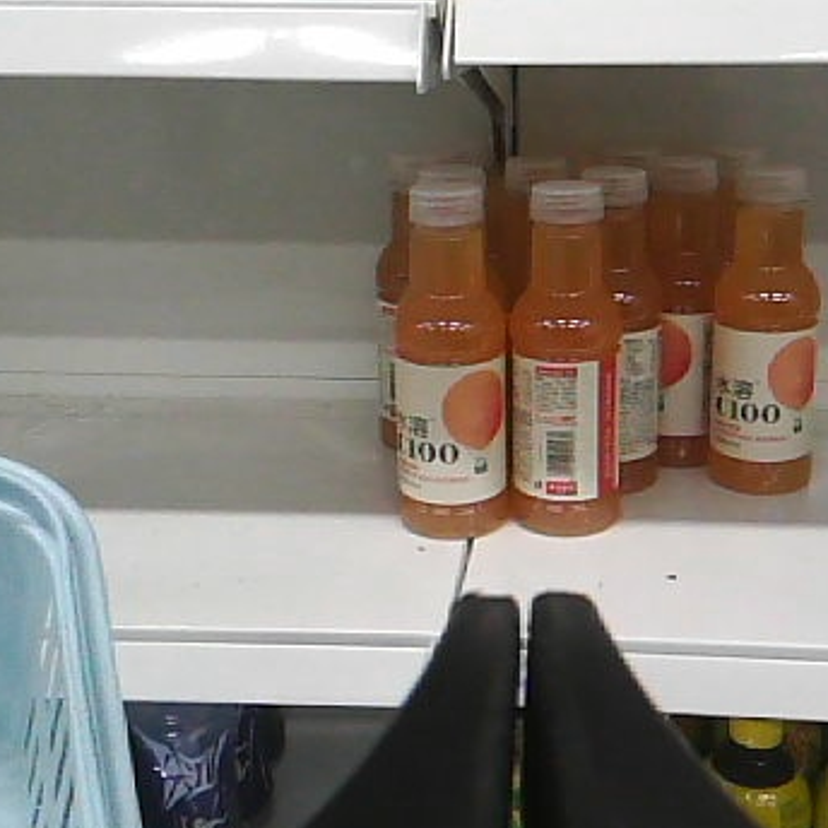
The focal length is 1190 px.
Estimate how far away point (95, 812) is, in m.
0.325
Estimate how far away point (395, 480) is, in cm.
75.6
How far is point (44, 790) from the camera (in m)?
0.402
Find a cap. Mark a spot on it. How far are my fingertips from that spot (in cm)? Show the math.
Where the fingertips would meet: at (522, 683), depth ≈ 12.0 cm
Cap: at (562, 203), depth ≈ 63.1 cm
Forward = object depth - fingertip depth = 63.1 - 12.0 = 51.1 cm
Right of the fingertips ≈ 2.1 cm
Down from the fingertips ≈ -12.7 cm
Total distance = √(forward² + right² + down²) = √(51.1² + 2.1² + (-12.7)²) = 52.7 cm
